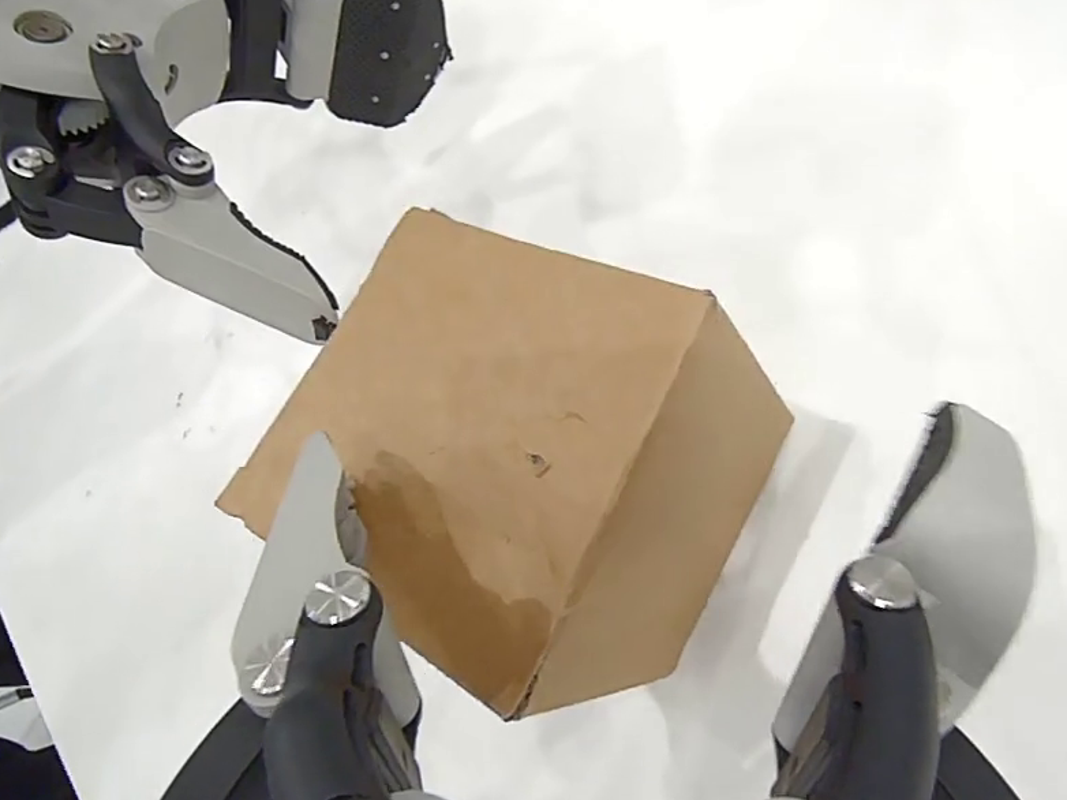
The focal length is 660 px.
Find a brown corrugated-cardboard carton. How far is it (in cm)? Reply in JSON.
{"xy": [558, 441], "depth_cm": 11.4}
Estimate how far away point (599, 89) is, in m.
0.252
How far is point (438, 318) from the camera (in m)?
0.132
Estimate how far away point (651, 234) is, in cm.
22.4
